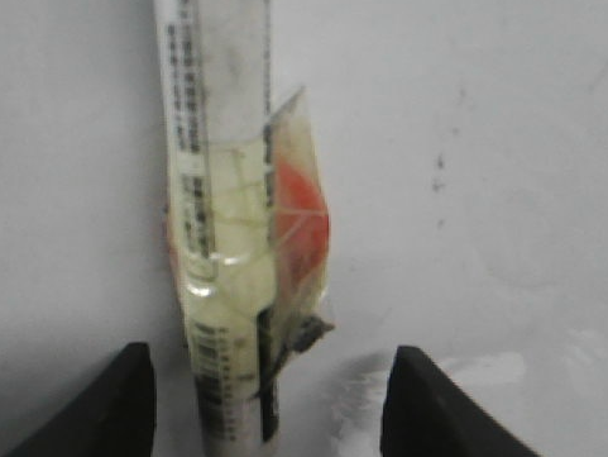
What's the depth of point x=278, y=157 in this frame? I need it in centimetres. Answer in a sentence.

Point x=278, y=157 lies at roughly 10.4cm from the camera.

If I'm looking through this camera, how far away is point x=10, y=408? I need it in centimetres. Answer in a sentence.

From where the picture was taken, point x=10, y=408 is about 13.0cm away.

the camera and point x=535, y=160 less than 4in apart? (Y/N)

N

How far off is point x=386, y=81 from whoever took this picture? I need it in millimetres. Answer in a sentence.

Point x=386, y=81 sits 112mm from the camera.

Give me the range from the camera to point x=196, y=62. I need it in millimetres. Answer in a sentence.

Point x=196, y=62 has a depth from the camera of 83mm.

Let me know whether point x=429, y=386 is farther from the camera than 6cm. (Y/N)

Y

